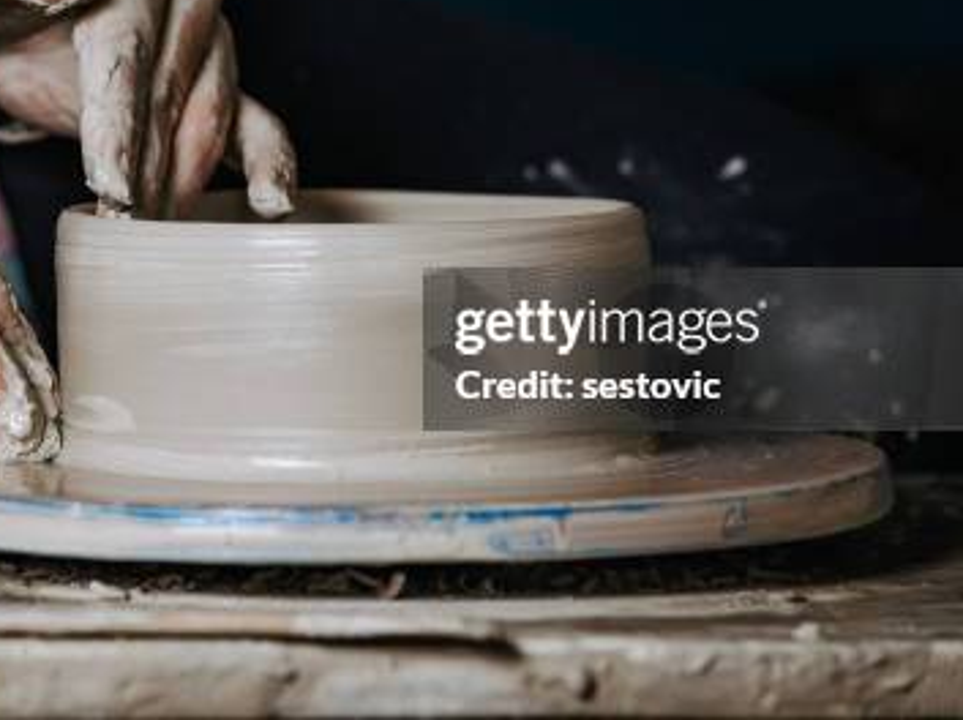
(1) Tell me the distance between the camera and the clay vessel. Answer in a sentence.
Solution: The clay vessel appears at a camera distance of 1.071 metres.
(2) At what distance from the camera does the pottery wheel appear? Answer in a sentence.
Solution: The pottery wheel is at a depth of 0.990 metres.
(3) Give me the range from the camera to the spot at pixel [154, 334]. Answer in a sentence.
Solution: The spot at pixel [154, 334] is at a depth of 1.090 metres.
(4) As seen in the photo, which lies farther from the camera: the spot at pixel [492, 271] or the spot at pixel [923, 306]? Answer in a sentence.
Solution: Between the spot at pixel [492, 271] and the spot at pixel [923, 306], the object deeper in the scene is the spot at pixel [923, 306].
